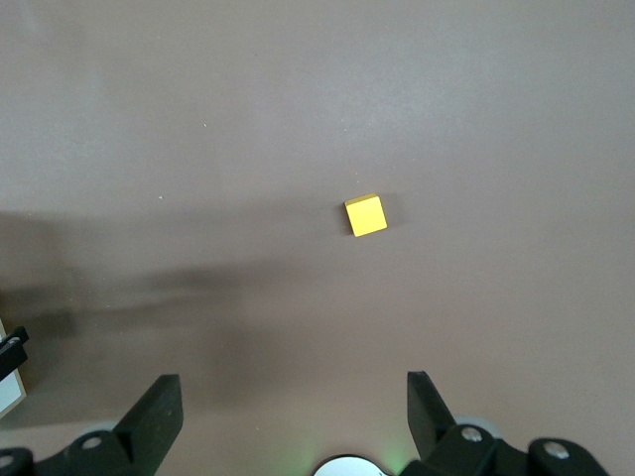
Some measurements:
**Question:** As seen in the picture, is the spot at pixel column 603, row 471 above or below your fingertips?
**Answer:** Below.

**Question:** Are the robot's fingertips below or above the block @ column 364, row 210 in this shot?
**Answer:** Below.

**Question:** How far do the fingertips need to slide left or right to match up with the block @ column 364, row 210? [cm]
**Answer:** Right: 8 cm.

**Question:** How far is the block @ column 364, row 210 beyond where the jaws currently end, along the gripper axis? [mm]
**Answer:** Approx. 414 mm.

